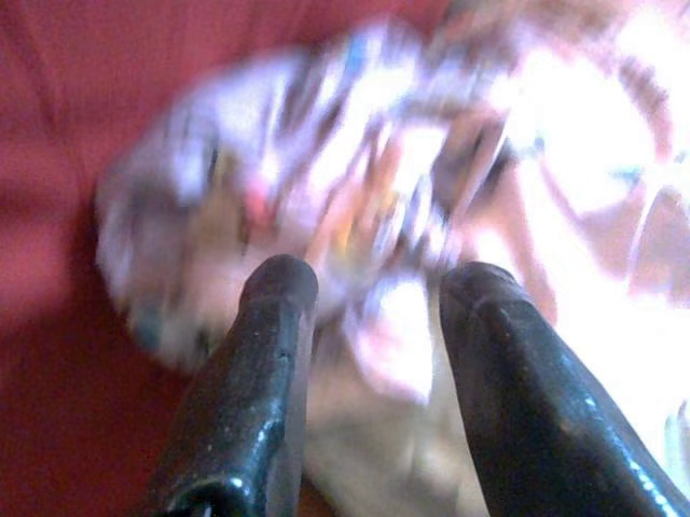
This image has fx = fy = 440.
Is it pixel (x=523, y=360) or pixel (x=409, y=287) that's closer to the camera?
pixel (x=523, y=360)
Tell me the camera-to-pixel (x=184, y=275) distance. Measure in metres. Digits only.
0.319
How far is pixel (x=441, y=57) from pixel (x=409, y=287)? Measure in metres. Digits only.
0.445
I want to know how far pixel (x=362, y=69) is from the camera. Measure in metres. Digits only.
0.429
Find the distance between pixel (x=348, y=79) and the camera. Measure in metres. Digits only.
0.399
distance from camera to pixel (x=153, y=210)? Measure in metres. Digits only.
0.331
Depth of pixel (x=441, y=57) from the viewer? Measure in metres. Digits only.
0.626
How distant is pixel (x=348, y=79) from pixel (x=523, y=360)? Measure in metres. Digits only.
0.382
